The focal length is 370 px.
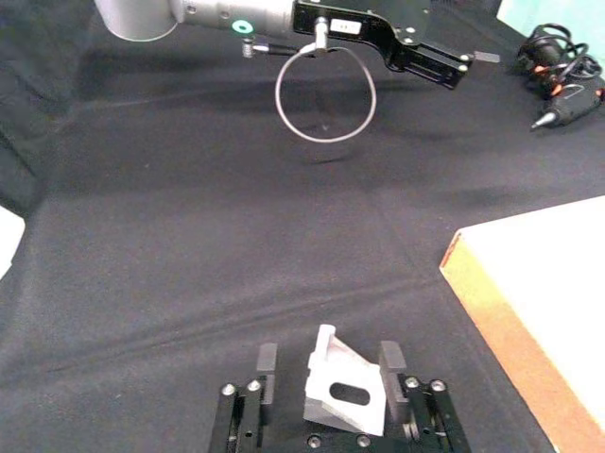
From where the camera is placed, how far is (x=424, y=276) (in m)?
0.249

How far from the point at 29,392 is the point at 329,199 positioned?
22.0 centimetres

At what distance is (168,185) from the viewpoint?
0.296 m

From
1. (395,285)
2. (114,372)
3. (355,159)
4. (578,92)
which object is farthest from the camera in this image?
(578,92)

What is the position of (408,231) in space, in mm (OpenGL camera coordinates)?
(79, -3, -275)

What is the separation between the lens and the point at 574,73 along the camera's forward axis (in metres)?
0.380

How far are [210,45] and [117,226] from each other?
0.291 m

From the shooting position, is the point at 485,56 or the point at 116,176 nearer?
the point at 485,56

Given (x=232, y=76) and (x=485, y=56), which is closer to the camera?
(x=485, y=56)

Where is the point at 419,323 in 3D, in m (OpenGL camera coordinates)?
(0.072, -0.059, -0.227)

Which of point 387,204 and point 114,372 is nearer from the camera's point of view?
point 114,372

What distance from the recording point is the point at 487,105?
0.399 m

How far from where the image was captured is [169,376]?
20.0cm

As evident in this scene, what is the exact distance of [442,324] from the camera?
0.227 metres

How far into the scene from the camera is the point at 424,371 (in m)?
0.207

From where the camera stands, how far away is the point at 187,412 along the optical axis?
0.618ft

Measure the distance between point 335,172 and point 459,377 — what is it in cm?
18.0

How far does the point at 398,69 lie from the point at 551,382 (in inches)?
8.63

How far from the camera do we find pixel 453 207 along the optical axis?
0.294 meters

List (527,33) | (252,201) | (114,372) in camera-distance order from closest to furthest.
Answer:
1. (114,372)
2. (252,201)
3. (527,33)

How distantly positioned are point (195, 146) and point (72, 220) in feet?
0.377

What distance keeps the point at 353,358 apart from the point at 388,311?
0.047m

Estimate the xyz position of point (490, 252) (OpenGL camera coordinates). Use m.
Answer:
(0.128, -0.017, -0.251)
